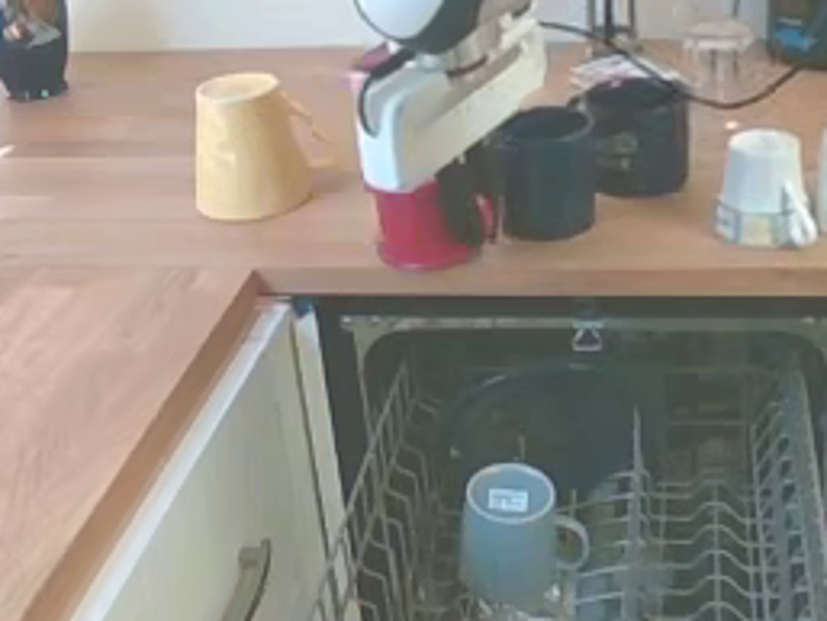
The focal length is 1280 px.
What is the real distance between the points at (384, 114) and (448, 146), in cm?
7.6
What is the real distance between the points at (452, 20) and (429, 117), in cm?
17.4
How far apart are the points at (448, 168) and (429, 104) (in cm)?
7.2
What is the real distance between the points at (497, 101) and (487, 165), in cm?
5.4
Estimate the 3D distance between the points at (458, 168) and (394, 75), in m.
0.106
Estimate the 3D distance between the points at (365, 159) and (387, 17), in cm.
16.4
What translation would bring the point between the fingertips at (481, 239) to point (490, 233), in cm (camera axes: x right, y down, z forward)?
0.8, -0.5, -0.6
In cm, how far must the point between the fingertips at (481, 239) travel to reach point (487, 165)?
6.7
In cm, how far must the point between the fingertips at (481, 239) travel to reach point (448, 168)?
8.3
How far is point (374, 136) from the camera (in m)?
0.926
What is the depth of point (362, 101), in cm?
91.0
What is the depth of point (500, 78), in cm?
101.3
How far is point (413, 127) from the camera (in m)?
0.940
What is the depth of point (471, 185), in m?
1.017
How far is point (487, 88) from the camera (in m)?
1.001
